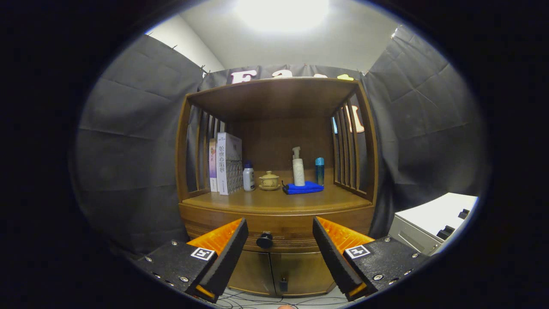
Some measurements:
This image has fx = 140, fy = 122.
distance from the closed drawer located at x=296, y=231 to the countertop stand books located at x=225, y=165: 327mm.
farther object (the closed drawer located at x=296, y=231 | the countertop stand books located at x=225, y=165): The countertop stand books.
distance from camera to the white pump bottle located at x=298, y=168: 563mm.
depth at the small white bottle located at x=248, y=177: 522mm.
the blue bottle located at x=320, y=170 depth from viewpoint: 545mm.
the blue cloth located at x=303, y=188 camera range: 475mm.
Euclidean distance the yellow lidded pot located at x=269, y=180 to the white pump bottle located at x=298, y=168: 131mm.
